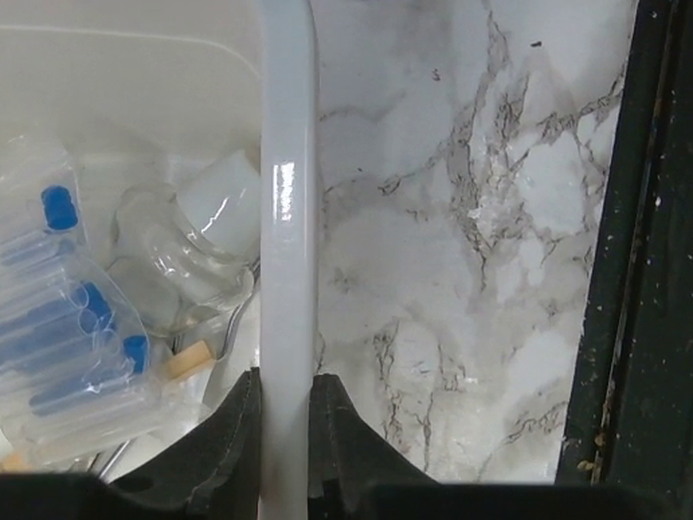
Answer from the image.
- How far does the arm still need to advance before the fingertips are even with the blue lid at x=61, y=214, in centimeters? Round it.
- Estimated 9 centimeters.
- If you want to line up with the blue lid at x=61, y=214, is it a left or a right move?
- Left, that's it.
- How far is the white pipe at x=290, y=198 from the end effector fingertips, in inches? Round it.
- Close to 2 inches.
